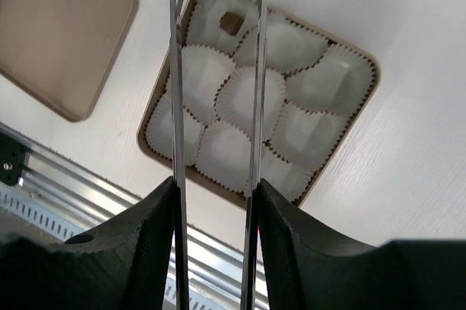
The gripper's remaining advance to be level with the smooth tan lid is 27.0 centimetres.
